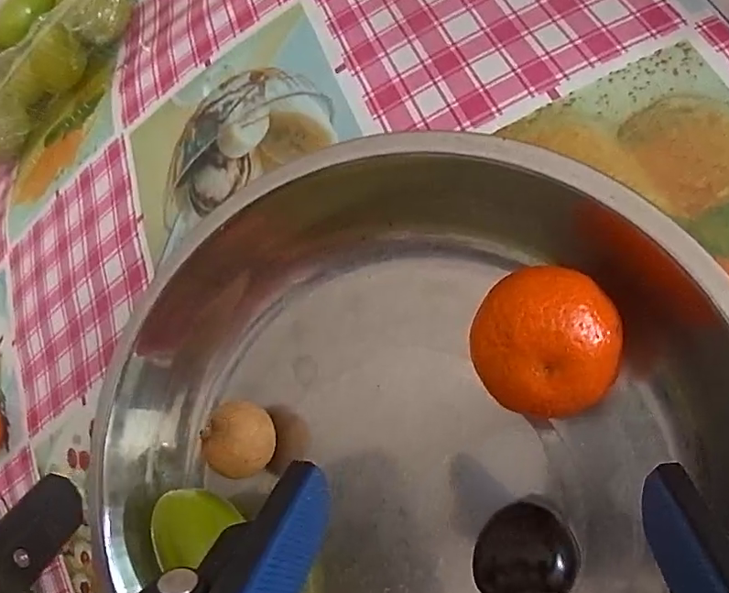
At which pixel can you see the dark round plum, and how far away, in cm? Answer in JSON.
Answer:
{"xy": [528, 553], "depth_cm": 12.8}

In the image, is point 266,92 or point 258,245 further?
point 266,92

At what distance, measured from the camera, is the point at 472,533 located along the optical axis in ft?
0.523

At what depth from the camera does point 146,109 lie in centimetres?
28.1

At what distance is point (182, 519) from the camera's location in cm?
17.1

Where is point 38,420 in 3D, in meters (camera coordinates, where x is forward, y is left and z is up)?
(0.270, 0.184, -0.064)

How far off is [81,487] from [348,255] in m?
0.179

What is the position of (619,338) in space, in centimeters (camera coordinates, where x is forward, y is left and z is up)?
(12.9, -6.3, -1.0)

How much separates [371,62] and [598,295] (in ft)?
0.472

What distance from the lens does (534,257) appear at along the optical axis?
0.163m

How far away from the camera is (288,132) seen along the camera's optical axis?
0.231 meters

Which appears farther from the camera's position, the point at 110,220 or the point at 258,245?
the point at 110,220

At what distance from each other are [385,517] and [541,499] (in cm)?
5.2

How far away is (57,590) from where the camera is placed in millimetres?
243

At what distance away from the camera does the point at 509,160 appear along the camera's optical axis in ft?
0.482

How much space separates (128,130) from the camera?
0.929ft

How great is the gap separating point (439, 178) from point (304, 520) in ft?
0.346

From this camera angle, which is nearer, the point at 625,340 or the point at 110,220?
the point at 625,340
